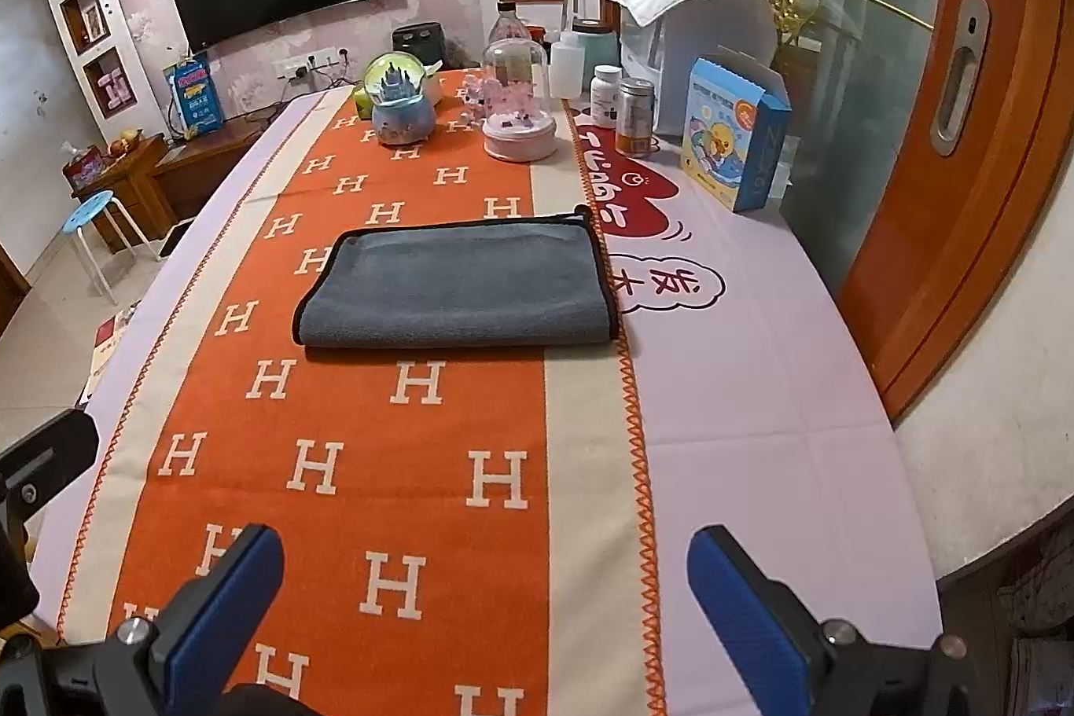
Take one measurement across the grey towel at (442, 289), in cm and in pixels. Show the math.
Real span ≈ 29.9 cm
Edge pixels: (299, 304), (607, 272)
Span in pixels = √((607 − 299)² + (304 − 272)²) = 310 px
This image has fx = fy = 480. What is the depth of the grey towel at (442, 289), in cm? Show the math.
Depth = focal length × real span ÷ span in pixels = 480 × 29.9 ÷ 310 = 46.3 cm
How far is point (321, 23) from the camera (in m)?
1.71
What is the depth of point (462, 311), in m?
0.43
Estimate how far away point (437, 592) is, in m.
0.30
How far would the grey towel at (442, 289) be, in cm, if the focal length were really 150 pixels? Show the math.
Depth = focal length × real span ÷ span in pixels = 150 × 29.9 ÷ 310 = 14.5 cm
